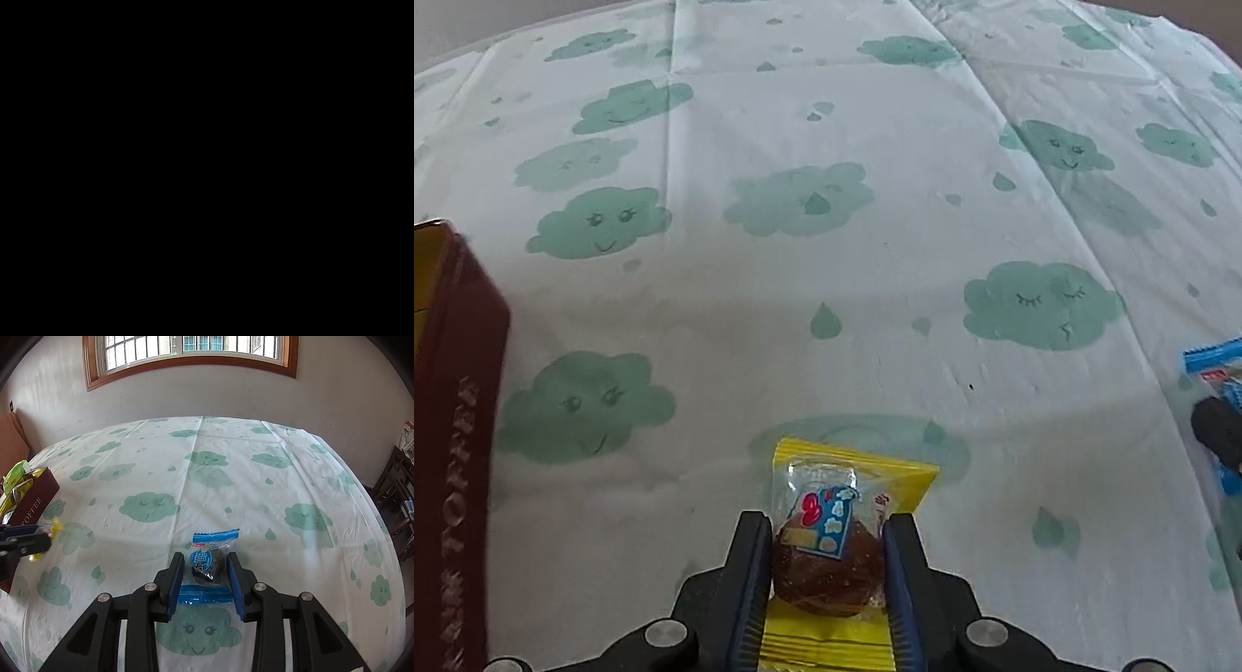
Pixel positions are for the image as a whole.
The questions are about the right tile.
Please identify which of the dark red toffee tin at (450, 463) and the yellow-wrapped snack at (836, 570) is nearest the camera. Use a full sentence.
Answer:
Of the dark red toffee tin at (450, 463) and the yellow-wrapped snack at (836, 570), nearest the camera position is the yellow-wrapped snack.
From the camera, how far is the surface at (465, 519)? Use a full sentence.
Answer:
The distance from the camera to the surface at (465, 519) is 13.6 centimetres.
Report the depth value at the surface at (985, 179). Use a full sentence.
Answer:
The surface at (985, 179) has a depth from the camera of 24.8 centimetres.
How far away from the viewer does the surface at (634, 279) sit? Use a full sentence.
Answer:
Along the camera's viewing axis, the surface at (634, 279) is 20.8 centimetres out.
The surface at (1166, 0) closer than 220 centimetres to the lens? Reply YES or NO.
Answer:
YES
